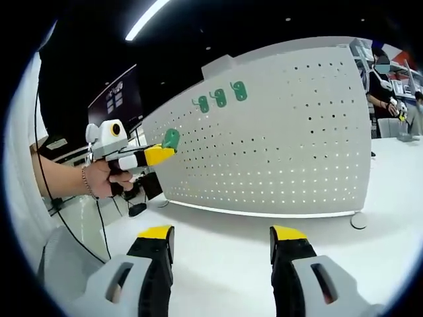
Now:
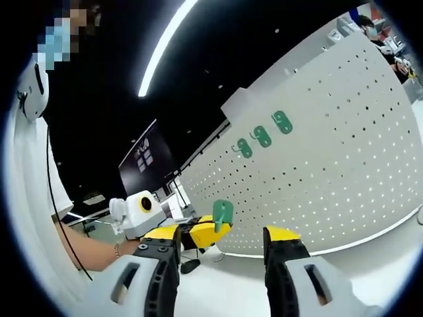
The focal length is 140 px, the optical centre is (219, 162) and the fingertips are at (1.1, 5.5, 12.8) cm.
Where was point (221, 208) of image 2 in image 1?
[170, 135]
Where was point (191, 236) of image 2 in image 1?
[144, 153]
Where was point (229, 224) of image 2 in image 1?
[174, 150]
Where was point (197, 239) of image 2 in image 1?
[148, 156]
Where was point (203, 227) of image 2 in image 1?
[155, 148]
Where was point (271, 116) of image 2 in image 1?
[230, 82]
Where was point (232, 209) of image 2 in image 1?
[179, 139]
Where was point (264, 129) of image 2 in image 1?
[223, 92]
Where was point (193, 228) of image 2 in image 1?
[147, 149]
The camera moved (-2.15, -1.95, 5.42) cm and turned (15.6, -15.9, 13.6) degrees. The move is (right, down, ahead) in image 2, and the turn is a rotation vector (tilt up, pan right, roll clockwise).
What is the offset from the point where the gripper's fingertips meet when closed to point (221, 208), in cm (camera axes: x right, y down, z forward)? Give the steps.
Match in image 1: (170, 135)
Lens distortion: too large to triangulate
Depth ≈ 16.0 cm
Right of the camera ≈ 0.3 cm
Down from the camera ≈ 5.5 cm
From the fingertips = (right, down, depth) − fingertips = (0.3, 5.5, 16.0) − (1.1, 5.5, 12.8) = (-0.8, 0.0, 3.2) cm
Between the fingers? no
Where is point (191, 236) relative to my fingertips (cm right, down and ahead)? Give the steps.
Match in image 1: (144, 153)
Lens distortion: too large to triangulate
Depth ≈ 15.0 cm
Right of the camera ≈ -3.4 cm
Down from the camera ≈ 9.0 cm
From the fingertips = (right, down, depth) − fingertips = (-3.4, 9.0, 15.0) − (1.1, 5.5, 12.8) = (-4.5, 3.5, 2.2) cm
Between the fingers? no
